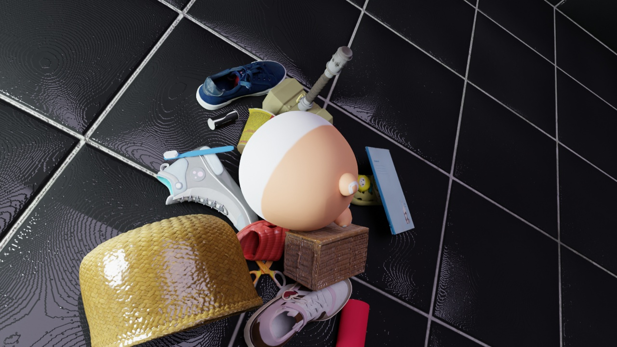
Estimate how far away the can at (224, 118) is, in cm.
118.2
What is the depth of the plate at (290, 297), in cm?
105.2
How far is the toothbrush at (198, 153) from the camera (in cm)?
102.7
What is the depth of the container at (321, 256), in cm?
104.1
